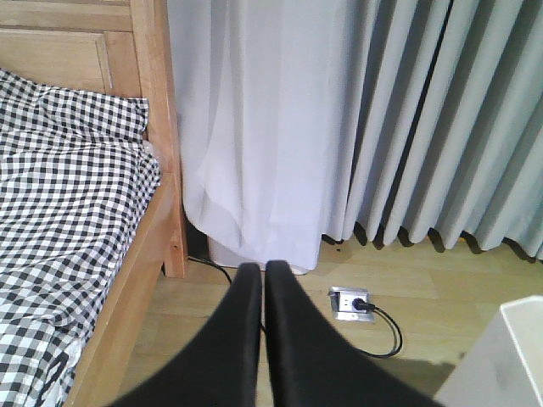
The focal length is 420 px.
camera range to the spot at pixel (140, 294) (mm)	877
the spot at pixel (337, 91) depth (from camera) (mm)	1067
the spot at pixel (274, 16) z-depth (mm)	965
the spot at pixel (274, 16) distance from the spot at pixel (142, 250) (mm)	597
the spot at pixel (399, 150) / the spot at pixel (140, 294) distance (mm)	827
